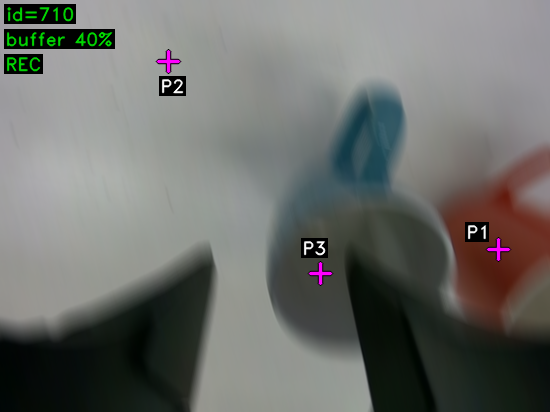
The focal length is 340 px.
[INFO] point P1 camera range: 18.5 centimetres
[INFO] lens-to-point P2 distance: 20.7 centimetres
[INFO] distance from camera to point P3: 20.3 centimetres
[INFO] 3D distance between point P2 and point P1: 22.2 centimetres
